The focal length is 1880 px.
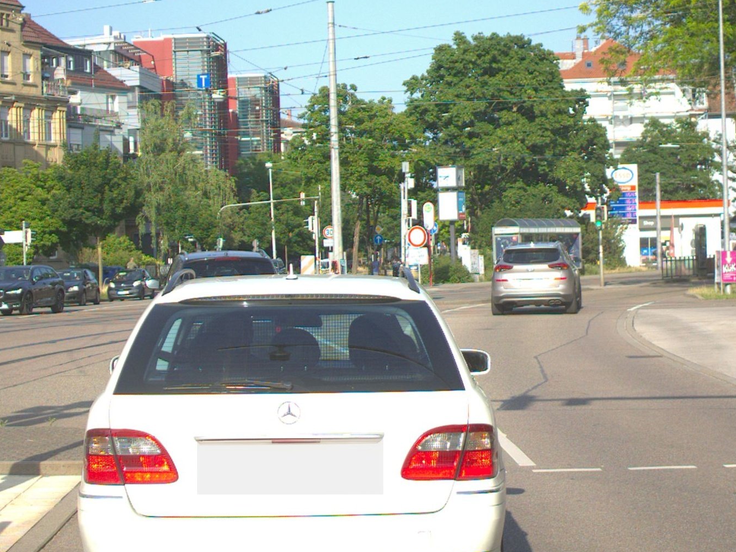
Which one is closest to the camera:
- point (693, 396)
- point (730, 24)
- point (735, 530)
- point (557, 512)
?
point (735, 530)

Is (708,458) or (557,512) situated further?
(708,458)

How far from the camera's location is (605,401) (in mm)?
19324

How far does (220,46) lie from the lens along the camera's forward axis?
140 ft

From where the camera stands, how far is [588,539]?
10.3m

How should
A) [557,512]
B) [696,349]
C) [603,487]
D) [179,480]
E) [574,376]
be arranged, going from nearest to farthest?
[179,480] < [557,512] < [603,487] < [574,376] < [696,349]

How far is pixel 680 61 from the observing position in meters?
57.4

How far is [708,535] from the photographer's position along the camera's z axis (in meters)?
10.3

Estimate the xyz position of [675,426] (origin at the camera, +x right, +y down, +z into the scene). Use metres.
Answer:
(2.69, 1.30, 16.40)

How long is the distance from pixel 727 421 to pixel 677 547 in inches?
276

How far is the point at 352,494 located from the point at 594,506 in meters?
4.72

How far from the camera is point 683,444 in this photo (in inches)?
586

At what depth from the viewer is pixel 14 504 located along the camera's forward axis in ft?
38.8

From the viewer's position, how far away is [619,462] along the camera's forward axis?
45.6 feet

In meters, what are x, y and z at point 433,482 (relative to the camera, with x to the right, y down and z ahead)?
(0.24, 0.76, 6.96)

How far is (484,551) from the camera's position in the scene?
22.6 ft

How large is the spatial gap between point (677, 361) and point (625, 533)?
1477 cm

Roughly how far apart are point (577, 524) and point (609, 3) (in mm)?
50495

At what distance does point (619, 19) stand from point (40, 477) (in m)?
47.9

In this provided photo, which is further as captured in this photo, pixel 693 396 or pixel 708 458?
pixel 693 396

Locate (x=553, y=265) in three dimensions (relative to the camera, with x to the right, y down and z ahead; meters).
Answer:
(4.05, -0.22, 40.87)

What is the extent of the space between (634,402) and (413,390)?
12.3m

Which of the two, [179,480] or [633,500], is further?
[633,500]
